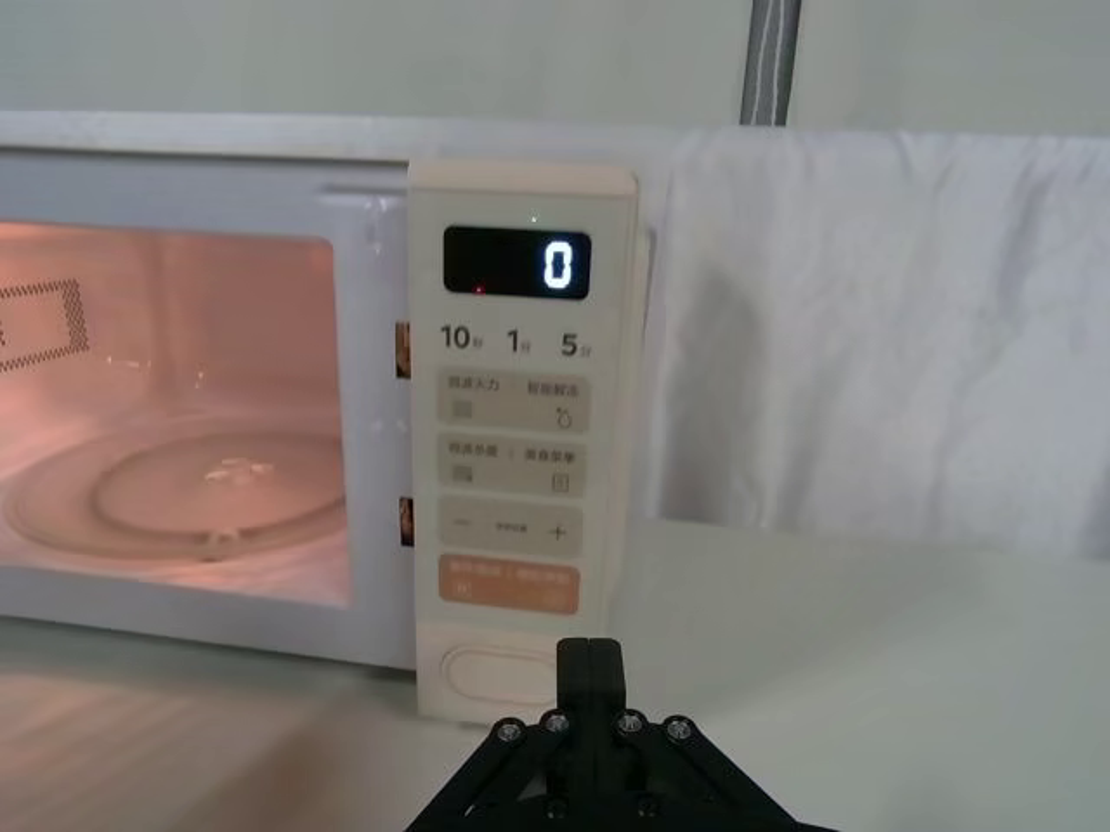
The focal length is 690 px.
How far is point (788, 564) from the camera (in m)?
0.47
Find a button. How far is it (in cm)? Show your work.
Pixel: (476, 524)
Edge pixels: (439, 521), (581, 532)
Size in pixels = √((581 − 439)² + (532 − 521)²) = 142 px
True size ≈ 5.6 cm
Distance from the camera = focal length × true size / size in pixels = 690 × 5.6 / 142 = 27.2 cm
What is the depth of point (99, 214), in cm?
24.8
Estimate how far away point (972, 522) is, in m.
0.58
